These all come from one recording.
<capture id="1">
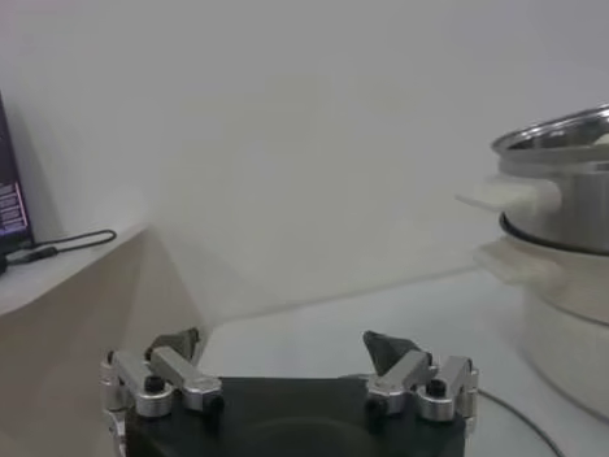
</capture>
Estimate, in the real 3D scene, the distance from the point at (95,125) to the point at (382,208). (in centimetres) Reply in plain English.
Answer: Roughly 47.7 cm.
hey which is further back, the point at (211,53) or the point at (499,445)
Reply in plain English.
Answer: That would be the point at (211,53).
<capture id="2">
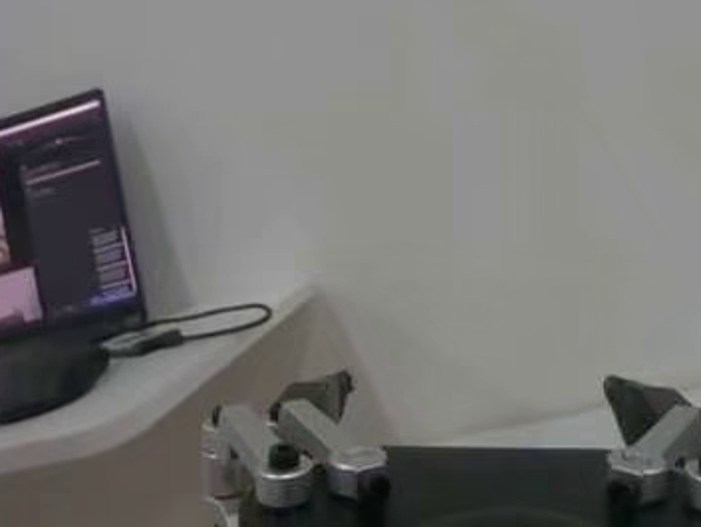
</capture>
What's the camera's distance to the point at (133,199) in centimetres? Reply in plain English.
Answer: 78.5 cm, roughly.
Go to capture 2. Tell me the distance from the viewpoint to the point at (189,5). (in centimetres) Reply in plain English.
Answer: 71.6 cm.
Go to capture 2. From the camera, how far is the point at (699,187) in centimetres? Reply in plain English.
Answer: I'd say 59.0 cm.
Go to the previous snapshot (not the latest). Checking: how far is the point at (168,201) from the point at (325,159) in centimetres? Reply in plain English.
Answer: Estimated: 26.3 cm.
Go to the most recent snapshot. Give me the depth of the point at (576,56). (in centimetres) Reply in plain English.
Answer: About 60.2 cm from the camera.
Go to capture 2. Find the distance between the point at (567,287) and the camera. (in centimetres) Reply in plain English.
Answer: Around 65.1 cm.
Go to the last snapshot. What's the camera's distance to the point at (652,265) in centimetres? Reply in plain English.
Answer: Estimated at 61.9 cm.
